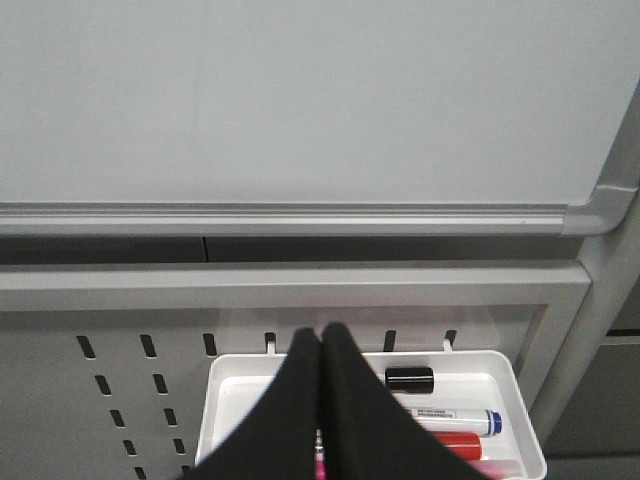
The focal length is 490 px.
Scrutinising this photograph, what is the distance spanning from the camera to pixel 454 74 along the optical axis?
8.96 inches

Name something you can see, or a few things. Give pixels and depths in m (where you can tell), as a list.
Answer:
- blue-capped marker (455,414): 0.305 m
- black cap (409,378): 0.329 m
- red marker (455,442)
- whiteboard (301,100): 0.231 m
- white tray (500,365): 0.329 m

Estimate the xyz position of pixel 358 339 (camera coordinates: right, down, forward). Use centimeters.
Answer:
(2.4, 7.4, 33.2)

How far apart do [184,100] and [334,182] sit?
8.4 centimetres

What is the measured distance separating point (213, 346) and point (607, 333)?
0.868 feet

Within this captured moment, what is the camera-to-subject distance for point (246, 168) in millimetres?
251

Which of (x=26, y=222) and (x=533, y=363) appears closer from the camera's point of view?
(x=26, y=222)

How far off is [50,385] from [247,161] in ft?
0.79

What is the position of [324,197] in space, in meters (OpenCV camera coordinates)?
(0.000, -0.017, 0.262)

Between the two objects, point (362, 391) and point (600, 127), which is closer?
point (362, 391)

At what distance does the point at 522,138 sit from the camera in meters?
0.25

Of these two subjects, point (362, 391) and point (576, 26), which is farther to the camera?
point (576, 26)

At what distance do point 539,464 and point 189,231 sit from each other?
0.24 m

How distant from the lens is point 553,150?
0.834ft

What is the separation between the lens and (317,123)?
238mm

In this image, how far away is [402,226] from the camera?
255 millimetres

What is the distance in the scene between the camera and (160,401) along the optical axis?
1.212 feet

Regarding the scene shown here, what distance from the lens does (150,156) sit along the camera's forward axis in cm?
24.3
